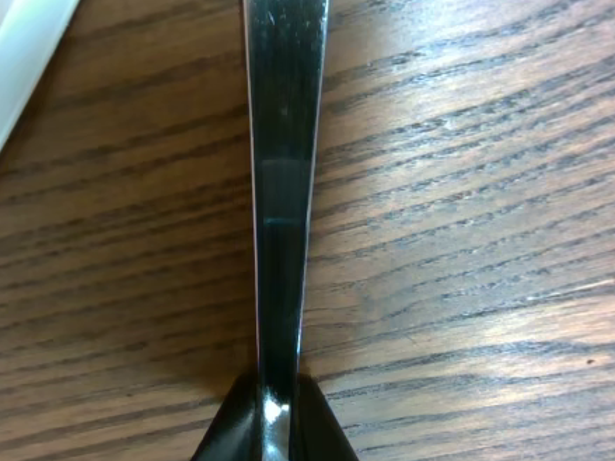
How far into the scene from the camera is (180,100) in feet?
0.25

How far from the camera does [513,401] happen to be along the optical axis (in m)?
0.10

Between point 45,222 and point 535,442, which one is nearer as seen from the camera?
point 45,222

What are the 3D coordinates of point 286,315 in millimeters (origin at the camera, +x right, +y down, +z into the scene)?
(-4, 17, 90)

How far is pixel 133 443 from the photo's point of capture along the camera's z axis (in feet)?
0.33

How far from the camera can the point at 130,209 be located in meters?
0.08

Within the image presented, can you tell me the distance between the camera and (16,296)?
0.09 m

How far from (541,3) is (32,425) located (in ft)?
0.42

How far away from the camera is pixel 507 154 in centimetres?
8.0

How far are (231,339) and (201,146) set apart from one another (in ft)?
0.13

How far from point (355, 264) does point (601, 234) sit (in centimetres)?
4.5

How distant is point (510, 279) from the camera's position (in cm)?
8.8

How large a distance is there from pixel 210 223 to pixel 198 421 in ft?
0.15

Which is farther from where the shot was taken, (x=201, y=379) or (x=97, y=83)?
(x=201, y=379)

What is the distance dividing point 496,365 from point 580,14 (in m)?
0.07

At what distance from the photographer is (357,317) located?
0.297 ft

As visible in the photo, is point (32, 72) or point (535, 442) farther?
point (535, 442)

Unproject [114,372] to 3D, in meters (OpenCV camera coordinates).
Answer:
(-0.041, 0.030, 0.094)

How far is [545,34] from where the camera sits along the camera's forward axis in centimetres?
7.4

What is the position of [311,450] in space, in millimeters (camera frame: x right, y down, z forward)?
(1, 31, 63)

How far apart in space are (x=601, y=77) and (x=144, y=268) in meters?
0.09
